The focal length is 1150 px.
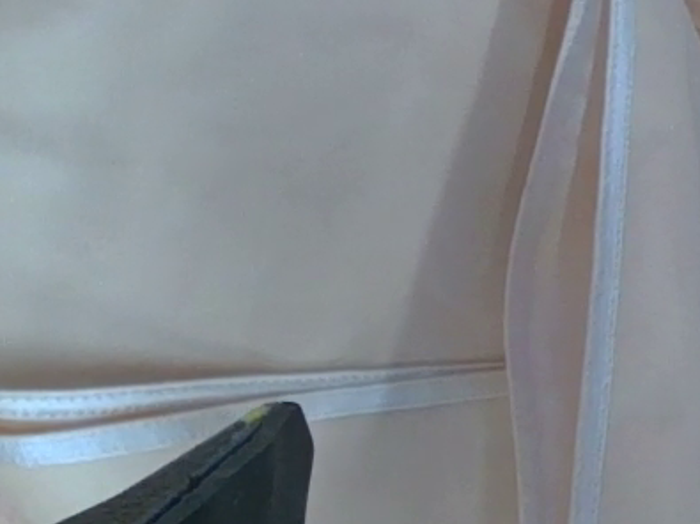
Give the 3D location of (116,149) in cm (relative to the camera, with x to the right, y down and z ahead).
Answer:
(-6.2, -3.1, 33.7)

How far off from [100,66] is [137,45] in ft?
0.038

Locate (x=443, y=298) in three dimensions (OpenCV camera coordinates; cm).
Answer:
(3.0, 1.1, 35.5)

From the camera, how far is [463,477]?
0.356 meters

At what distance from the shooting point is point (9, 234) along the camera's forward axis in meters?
0.331

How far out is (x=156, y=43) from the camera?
1.111 ft

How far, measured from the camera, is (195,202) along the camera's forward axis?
0.341m

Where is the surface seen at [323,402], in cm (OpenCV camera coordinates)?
(-0.7, 4.2, 34.8)

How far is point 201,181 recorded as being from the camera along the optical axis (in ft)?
1.119

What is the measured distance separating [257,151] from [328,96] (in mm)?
27

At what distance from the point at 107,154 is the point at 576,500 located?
0.170m

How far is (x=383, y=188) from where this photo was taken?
351 millimetres

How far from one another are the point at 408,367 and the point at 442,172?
60mm

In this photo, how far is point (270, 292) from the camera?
34.5cm

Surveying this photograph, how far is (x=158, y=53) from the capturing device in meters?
0.339

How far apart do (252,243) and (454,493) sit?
98mm

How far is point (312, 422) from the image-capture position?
347mm

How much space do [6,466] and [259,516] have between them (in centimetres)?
21.9
